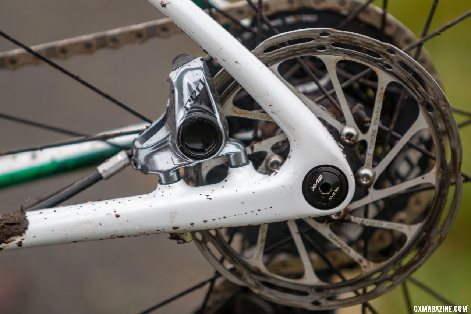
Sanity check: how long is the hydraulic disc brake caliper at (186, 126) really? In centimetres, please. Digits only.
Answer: 6.9
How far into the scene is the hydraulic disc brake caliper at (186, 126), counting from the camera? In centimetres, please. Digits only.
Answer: 39.4
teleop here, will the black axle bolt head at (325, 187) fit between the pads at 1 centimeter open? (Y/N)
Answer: N
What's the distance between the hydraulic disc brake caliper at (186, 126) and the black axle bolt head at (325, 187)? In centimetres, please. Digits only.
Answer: 8.0
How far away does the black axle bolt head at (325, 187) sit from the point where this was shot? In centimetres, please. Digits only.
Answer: 40.1
